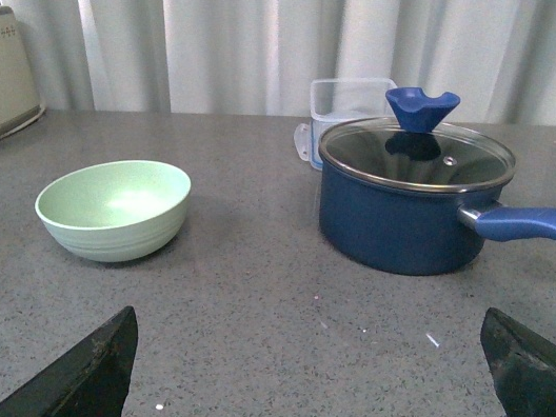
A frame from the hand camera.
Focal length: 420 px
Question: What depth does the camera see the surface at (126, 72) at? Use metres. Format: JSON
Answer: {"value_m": 0.777}

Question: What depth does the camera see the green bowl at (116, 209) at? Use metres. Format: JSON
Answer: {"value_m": 0.438}

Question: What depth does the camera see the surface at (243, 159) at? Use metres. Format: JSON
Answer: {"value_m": 0.606}

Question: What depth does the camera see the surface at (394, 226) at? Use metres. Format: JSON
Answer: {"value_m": 0.349}

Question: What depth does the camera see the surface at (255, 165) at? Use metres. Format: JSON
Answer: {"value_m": 0.583}

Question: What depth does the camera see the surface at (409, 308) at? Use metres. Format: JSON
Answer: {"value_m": 0.335}

